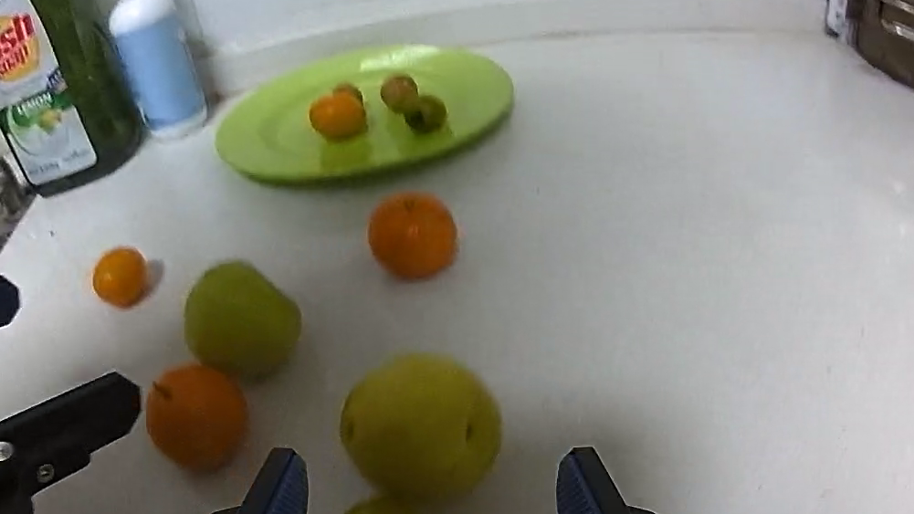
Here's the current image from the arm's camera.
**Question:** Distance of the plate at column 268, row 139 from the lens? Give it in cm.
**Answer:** About 39.5 cm from the camera.

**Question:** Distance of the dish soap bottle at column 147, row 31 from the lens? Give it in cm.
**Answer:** About 37.5 cm from the camera.

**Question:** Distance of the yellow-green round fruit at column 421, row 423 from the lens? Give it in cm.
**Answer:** About 16.6 cm from the camera.

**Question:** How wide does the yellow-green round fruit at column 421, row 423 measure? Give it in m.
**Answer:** The yellow-green round fruit at column 421, row 423: about 0.047 m.

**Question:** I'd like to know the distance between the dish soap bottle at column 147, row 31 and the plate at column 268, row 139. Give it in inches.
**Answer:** 5.8 in

